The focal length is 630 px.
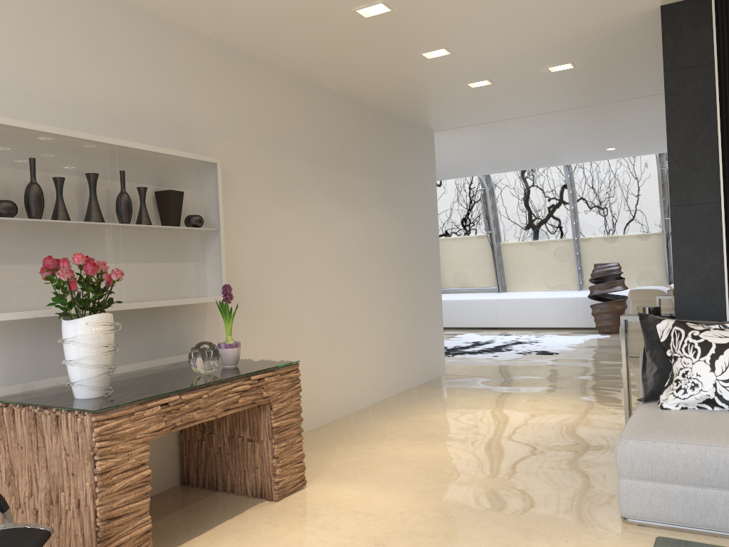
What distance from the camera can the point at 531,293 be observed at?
12388 millimetres

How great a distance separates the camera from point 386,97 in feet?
19.6

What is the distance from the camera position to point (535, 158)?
977cm

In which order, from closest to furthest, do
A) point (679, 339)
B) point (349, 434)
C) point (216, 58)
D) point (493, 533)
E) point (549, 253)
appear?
point (493, 533)
point (679, 339)
point (216, 58)
point (349, 434)
point (549, 253)

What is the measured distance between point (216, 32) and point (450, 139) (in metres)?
4.34

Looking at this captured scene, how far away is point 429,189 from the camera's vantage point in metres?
7.38

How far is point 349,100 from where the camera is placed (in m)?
5.87

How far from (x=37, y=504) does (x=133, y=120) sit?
214 centimetres

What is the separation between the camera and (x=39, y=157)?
301 cm

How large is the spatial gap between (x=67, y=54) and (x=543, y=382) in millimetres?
5389

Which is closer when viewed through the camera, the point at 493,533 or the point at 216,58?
the point at 493,533

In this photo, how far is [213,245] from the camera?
4004mm

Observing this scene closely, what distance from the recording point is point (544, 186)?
12.0 m

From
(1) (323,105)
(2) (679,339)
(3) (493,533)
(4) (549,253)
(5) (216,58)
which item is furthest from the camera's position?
(4) (549,253)

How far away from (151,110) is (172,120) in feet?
0.56

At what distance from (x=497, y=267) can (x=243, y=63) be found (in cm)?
893

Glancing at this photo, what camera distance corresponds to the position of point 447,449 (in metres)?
4.39

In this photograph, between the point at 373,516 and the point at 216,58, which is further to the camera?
the point at 216,58

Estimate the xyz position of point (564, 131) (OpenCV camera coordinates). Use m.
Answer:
(2.50, -1.77, 7.88)

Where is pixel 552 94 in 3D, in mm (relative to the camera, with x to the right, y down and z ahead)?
(1822, -1739, 6132)

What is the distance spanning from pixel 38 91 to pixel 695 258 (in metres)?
3.96

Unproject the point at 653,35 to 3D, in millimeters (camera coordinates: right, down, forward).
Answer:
(2131, -1753, 4649)

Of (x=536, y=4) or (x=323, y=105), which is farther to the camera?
(x=323, y=105)
